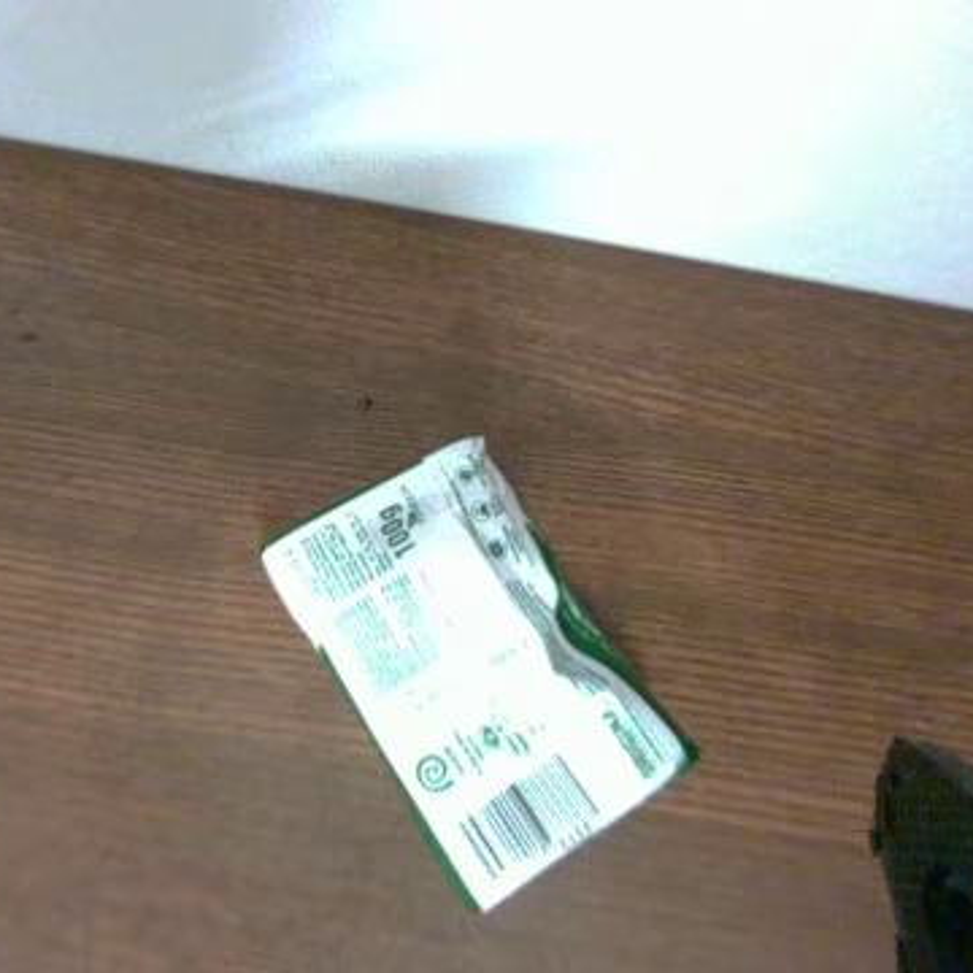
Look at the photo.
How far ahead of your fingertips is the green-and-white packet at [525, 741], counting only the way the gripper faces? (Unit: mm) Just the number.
66
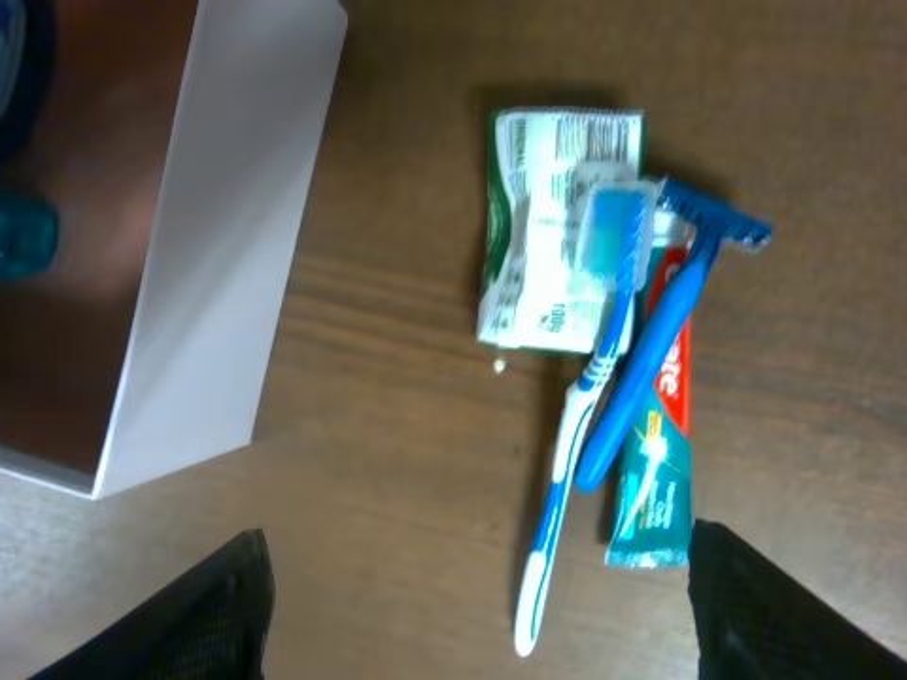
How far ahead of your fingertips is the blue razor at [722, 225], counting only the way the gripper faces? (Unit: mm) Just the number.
137
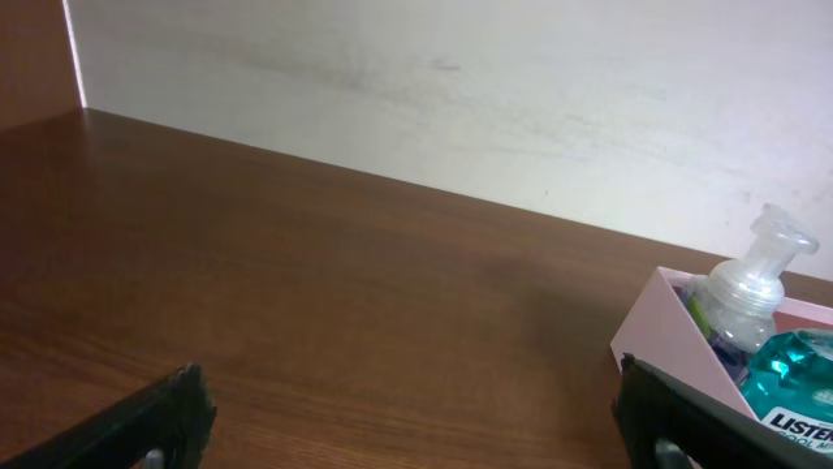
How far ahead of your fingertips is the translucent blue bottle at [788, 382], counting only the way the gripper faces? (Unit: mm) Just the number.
98
